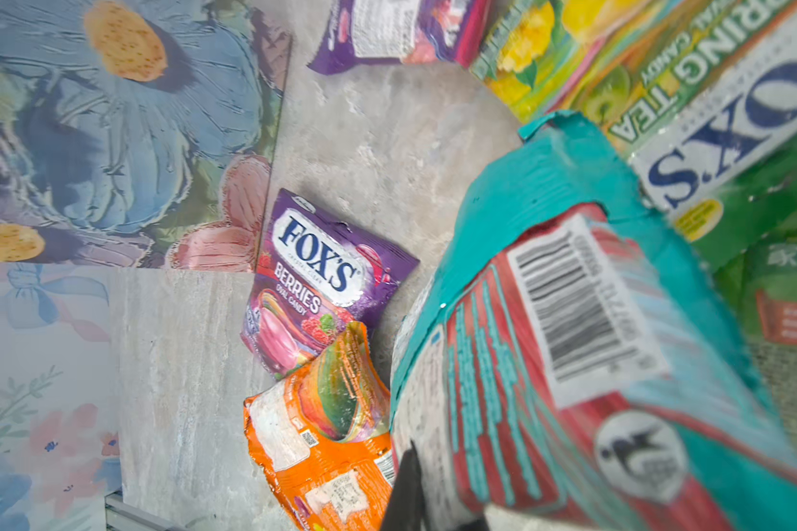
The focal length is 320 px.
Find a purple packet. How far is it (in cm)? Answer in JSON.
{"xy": [331, 273], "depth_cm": 22.7}
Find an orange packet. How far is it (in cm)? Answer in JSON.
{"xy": [318, 423], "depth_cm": 20.9}
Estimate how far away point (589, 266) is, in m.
0.07
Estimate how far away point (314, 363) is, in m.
0.22
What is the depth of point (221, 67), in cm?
23.2
